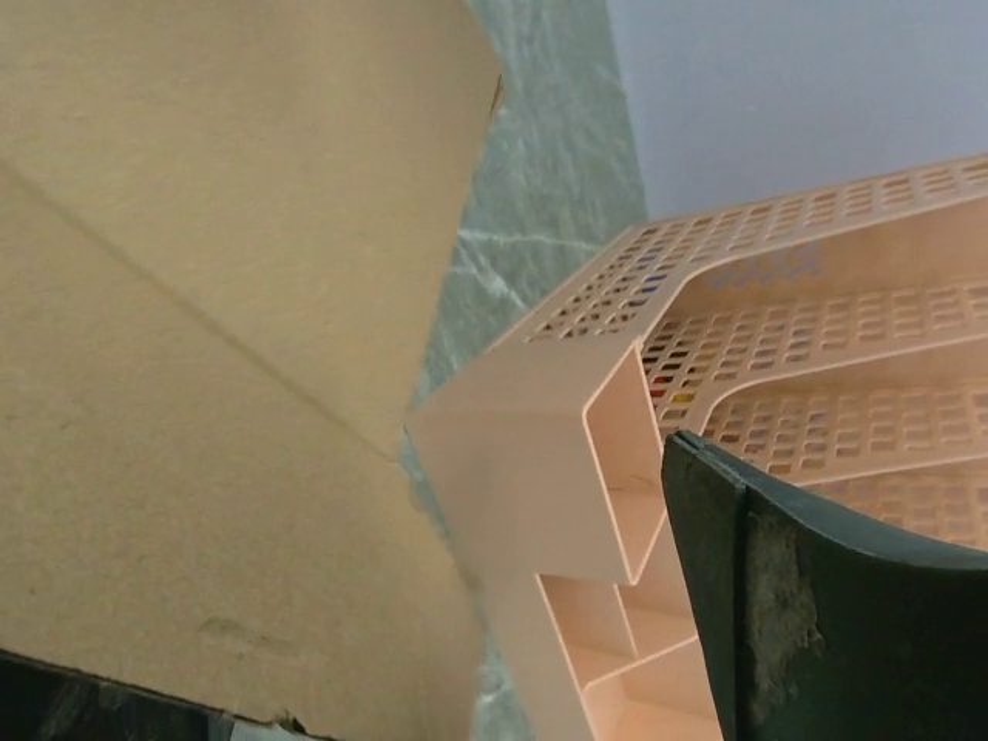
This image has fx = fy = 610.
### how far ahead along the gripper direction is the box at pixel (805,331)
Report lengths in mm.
205 millimetres

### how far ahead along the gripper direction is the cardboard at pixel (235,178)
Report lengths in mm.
35 millimetres

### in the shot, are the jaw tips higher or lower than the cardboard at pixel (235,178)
Lower

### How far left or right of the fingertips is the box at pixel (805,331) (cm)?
21.1 centimetres to the right

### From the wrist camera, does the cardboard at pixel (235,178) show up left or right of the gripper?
Left

